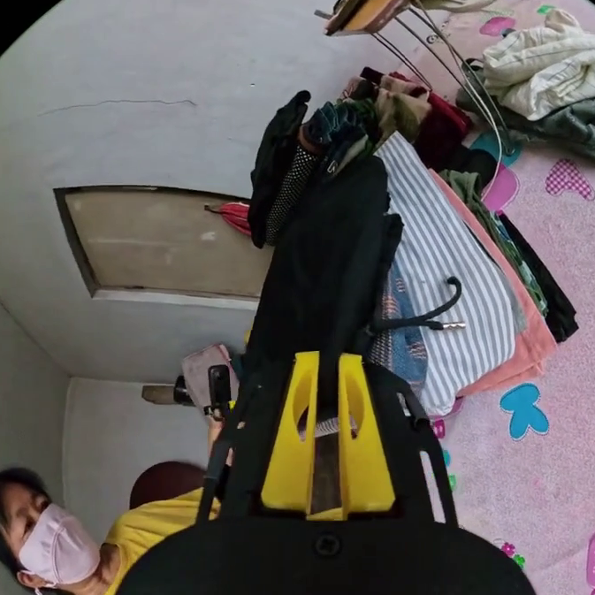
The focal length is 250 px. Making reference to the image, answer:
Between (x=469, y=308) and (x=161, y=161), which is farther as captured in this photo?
(x=161, y=161)

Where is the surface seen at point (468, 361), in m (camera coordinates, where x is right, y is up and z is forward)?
(0.178, -0.059, 0.213)

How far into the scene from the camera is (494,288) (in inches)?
7.71

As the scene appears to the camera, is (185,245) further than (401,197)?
Yes

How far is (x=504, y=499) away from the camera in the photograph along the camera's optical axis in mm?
249

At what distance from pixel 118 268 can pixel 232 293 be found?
830 mm

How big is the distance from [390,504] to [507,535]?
552mm

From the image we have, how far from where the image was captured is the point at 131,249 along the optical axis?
54.06 inches

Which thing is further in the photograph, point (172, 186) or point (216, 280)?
point (216, 280)

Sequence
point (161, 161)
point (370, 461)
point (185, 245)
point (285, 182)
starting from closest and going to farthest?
point (370, 461)
point (285, 182)
point (161, 161)
point (185, 245)

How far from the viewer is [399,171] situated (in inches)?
11.45

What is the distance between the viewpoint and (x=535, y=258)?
1.070 feet

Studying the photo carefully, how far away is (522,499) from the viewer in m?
0.215

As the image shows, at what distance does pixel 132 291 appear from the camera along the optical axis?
1613mm

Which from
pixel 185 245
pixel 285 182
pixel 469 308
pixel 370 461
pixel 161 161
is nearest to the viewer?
pixel 370 461

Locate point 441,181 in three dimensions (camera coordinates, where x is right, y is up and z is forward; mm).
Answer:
(210, 188, 323)

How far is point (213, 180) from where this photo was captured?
113.5cm

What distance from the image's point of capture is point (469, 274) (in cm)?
21.6

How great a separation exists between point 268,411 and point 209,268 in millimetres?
1636

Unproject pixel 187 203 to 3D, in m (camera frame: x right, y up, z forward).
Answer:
(-0.579, 0.513, 1.231)

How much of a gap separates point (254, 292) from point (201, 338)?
0.651 meters

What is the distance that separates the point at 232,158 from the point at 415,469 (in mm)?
1272

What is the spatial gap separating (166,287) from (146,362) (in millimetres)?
1009
